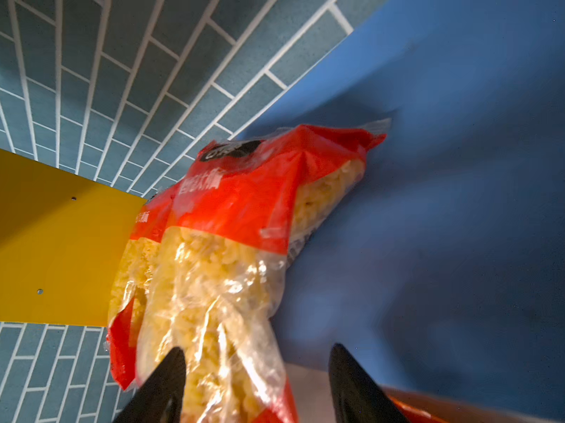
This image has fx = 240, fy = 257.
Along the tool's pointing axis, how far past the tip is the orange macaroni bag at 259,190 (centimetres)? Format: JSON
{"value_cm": 4.4}

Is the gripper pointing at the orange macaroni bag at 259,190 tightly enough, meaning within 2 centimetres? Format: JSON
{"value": false}

